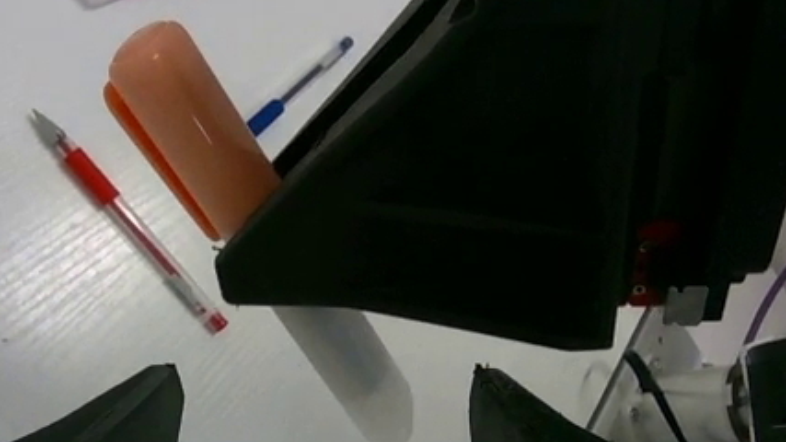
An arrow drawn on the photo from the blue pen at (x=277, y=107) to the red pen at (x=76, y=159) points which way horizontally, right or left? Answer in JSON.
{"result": "left"}
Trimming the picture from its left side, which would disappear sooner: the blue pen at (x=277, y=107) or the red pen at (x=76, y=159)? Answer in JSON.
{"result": "the red pen"}
